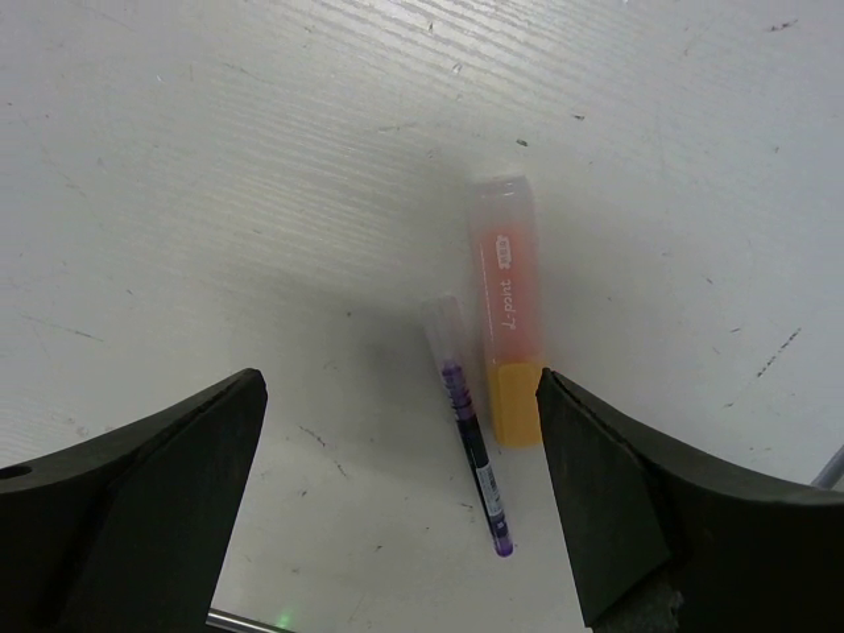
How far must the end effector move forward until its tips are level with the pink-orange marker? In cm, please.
4.8
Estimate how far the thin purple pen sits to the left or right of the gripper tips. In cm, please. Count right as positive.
+2.9
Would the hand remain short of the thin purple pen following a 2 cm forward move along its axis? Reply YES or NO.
YES.
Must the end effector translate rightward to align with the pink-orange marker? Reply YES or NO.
YES.
